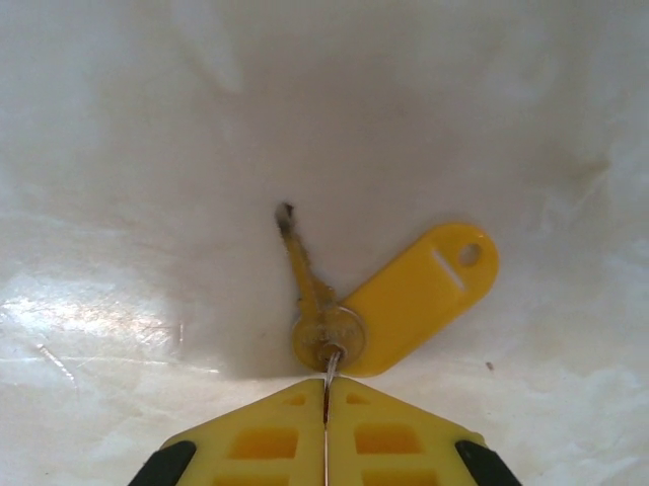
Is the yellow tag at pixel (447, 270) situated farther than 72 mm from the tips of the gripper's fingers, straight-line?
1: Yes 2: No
2: No
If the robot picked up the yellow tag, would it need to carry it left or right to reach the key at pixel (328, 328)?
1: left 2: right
1: left
